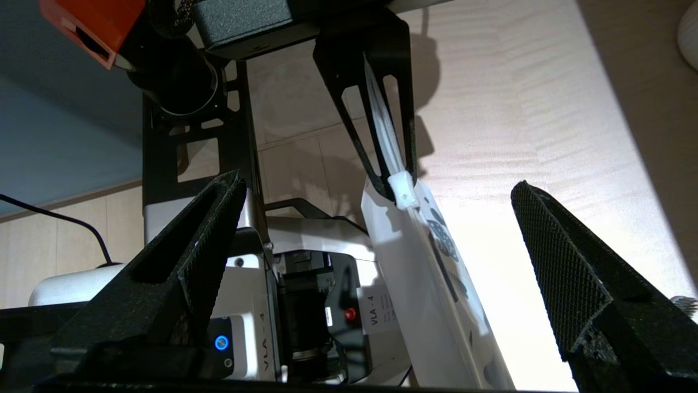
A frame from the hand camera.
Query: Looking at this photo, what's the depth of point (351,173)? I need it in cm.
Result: It's roughly 115.7 cm from the lens.
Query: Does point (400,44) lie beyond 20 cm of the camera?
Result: no
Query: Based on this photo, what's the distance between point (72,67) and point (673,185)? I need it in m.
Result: 1.014 m or so.
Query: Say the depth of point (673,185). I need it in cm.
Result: Maybe 28.0 cm.
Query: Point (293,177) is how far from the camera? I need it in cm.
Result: Roughly 119.1 cm from the viewpoint.
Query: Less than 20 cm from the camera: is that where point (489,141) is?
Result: no
